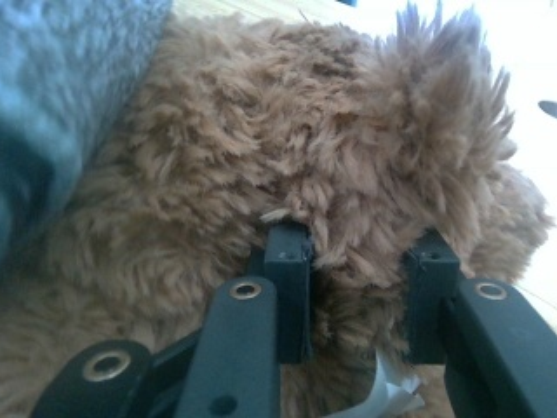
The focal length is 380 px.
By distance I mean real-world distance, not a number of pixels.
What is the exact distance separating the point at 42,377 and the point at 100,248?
3.2 centimetres

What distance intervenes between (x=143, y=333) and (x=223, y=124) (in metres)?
0.055

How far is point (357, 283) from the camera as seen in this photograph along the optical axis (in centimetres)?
8.5

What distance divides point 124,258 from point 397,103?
75 mm

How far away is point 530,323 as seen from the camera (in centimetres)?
5.9

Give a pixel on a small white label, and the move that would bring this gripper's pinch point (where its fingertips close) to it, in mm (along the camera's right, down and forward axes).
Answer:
[383,392], offset (5, 36, -25)

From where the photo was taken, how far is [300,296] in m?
0.079

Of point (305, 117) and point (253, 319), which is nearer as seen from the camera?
point (253, 319)

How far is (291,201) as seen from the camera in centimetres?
8.9

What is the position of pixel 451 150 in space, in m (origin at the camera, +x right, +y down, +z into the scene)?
(0.039, -0.013, 0.081)

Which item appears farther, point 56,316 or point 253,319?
point 56,316

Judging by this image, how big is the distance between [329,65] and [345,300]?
0.190 ft

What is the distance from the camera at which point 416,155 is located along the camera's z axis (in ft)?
0.274

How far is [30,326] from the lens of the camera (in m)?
0.096

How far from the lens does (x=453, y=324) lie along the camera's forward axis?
0.234ft

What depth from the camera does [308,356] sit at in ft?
0.270

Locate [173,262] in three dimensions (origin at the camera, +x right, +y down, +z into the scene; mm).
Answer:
(-25, 13, 95)
